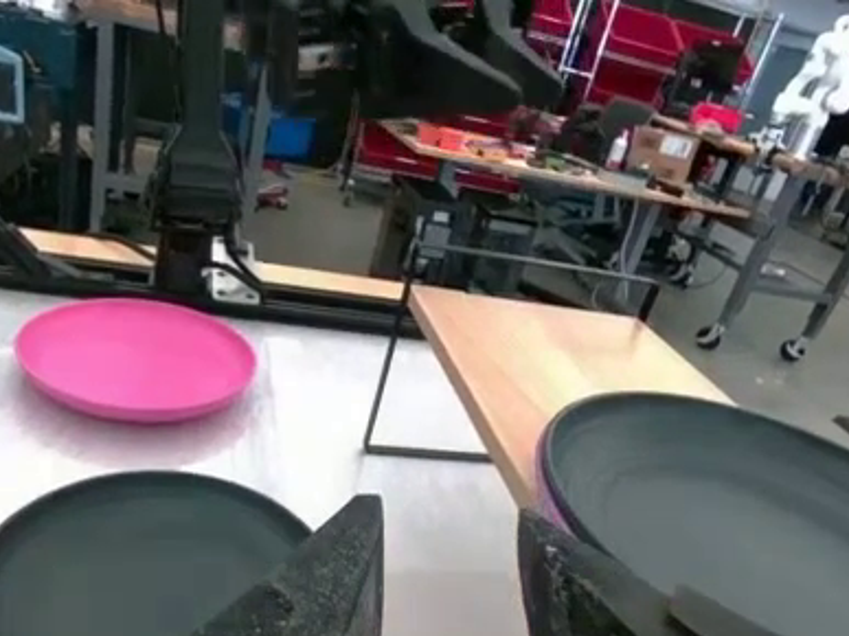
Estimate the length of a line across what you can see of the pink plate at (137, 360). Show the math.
Actual size ≈ 18.5 cm
Edges: (15, 347), (253, 373)
Apparent size = √((253 − 15)² + (373 − 347)²) = 239 px
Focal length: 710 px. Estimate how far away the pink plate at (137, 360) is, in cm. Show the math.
Distance = focal length × actual size ÷ apparent size = 710 × 18.5 ÷ 239 = 55.0 cm
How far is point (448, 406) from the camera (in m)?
0.66
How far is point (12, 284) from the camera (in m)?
0.67
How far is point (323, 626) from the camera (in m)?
0.07
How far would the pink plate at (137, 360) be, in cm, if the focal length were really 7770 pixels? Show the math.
Distance = focal length × actual size ÷ apparent size = 7770 × 18.5 ÷ 239 = 601.4 cm
